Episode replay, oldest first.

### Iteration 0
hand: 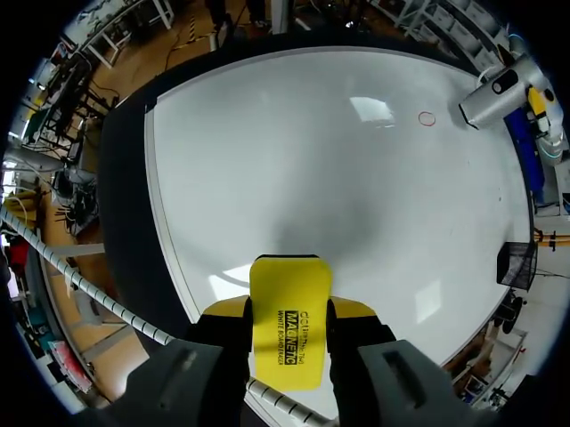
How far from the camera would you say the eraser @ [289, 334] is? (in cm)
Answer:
About 9.1 centimeters
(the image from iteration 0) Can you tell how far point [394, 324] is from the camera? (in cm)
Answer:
About 17.7 centimeters

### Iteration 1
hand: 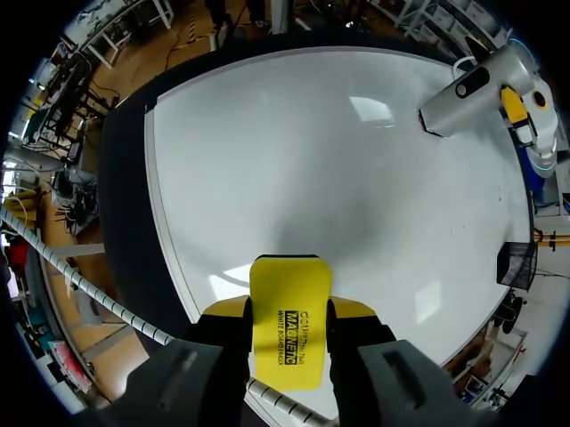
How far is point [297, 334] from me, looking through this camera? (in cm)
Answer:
About 9.2 centimeters
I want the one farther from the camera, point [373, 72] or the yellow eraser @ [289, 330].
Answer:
Point [373, 72]
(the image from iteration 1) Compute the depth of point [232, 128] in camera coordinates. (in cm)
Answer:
About 18.2 centimeters
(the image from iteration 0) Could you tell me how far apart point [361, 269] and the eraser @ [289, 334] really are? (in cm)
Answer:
About 11.5 centimeters
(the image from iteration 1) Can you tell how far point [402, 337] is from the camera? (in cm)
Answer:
About 17.5 centimeters
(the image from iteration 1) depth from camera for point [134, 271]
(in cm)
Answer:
About 17.1 centimeters
